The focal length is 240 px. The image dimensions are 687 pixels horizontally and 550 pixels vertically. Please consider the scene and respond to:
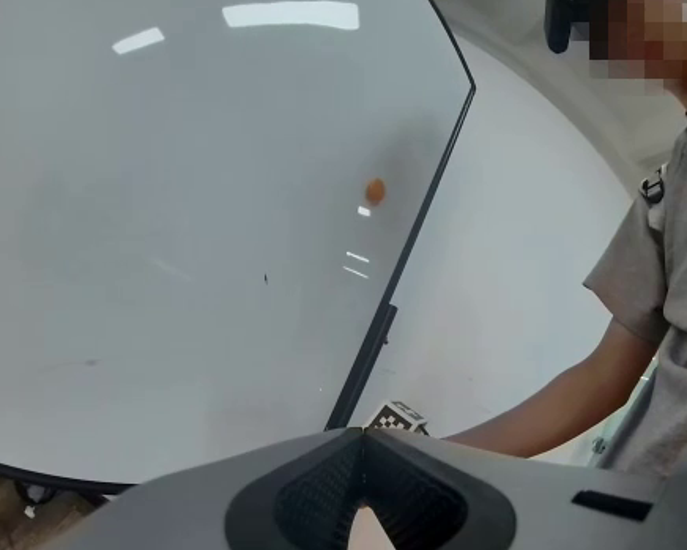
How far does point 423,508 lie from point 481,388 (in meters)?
0.826

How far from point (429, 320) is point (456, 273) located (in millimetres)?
181

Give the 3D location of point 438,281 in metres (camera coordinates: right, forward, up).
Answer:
(0.299, 0.712, -0.015)

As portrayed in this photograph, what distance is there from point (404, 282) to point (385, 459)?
2.143ft

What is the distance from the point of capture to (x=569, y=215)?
2.596ft

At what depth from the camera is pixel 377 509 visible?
75mm

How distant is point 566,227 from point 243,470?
125.9 cm

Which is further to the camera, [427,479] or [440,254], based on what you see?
[440,254]

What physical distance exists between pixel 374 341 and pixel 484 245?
59.6cm

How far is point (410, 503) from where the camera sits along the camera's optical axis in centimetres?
5.8

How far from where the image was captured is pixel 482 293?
0.716m

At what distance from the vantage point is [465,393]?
2.195 feet

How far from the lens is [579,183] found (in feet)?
2.702

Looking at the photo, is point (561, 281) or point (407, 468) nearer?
point (407, 468)

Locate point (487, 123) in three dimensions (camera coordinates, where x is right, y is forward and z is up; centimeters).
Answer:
(57.0, 81.3, 65.0)

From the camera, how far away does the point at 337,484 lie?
72mm

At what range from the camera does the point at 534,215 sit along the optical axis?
0.774 m

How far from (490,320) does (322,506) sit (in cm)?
82.5

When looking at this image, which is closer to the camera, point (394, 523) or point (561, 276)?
point (394, 523)

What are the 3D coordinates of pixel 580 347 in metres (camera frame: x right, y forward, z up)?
(1.040, 0.715, -0.287)

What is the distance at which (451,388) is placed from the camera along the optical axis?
669mm
